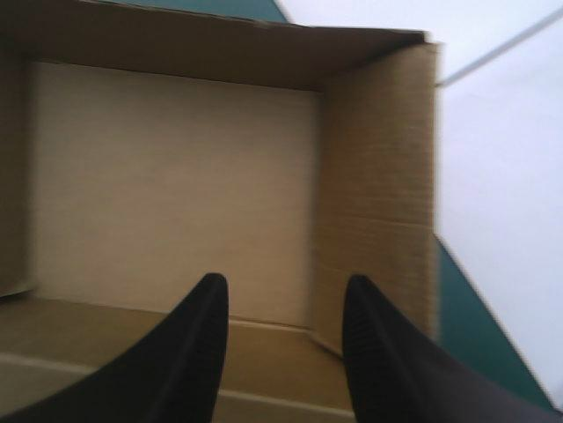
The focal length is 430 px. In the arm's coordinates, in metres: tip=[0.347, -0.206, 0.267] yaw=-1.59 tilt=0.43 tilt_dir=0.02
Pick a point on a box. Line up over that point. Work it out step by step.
Box: pixel (180, 145)
Going straight down, the gripper lands at: (285, 252)
Error right in the picture ≈ -0.081 m
Error up in the picture ≈ 0.077 m
Picture right, in the arm's axes = (cos(yaw), sin(yaw)) = (cos(-1.59), sin(-1.59)) = (-0.019, -1.000)
Picture up, in the arm's axes = (-sin(yaw), cos(yaw)) = (1.000, -0.019)
Move = error right × picture right + error up × picture up = -0.081 × (-0.019, -1.000) + 0.077 × (1.000, -0.019) = (0.079, 0.080) m
New position = tip + move = (0.347, -0.206) + (0.079, 0.080) = (0.426, -0.126) m
Distance to move = √(0.079² + 0.080²) = 0.112 m
Lined up before the move (within 0.02 m)? 0.112 ≥ 0.02, so no
